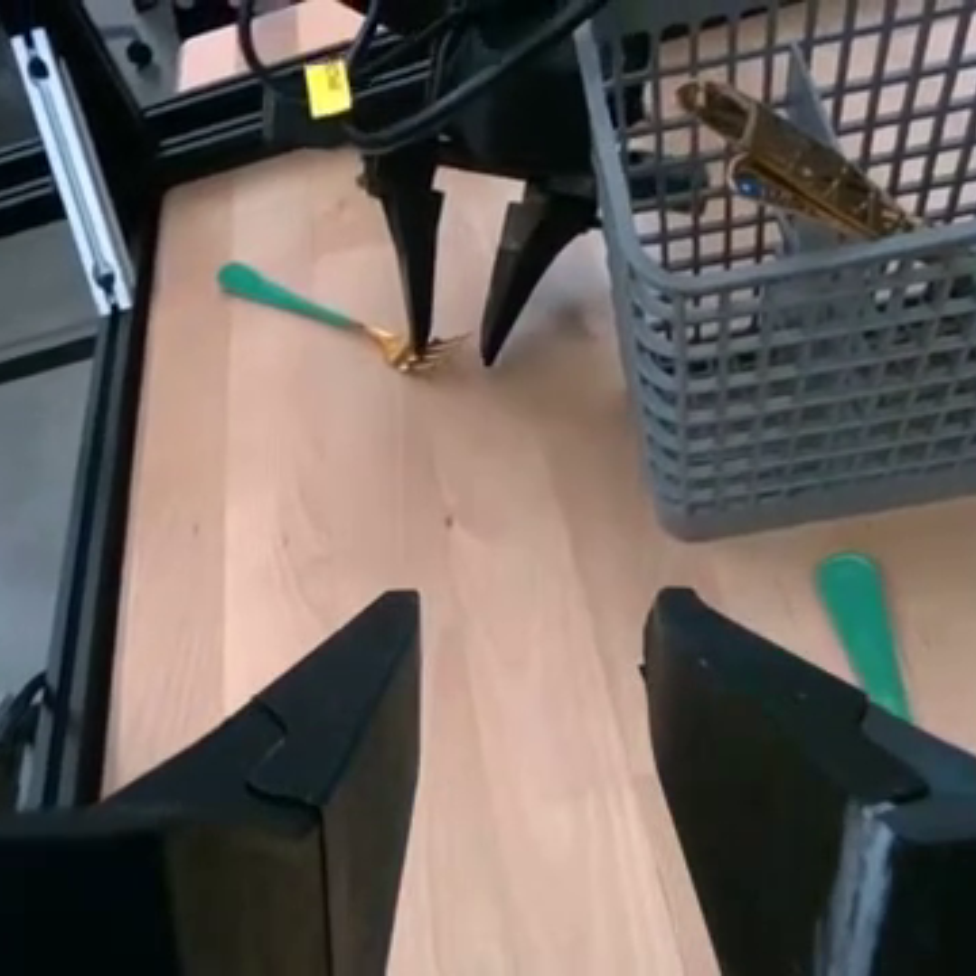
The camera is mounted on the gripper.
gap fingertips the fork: 40.1 cm
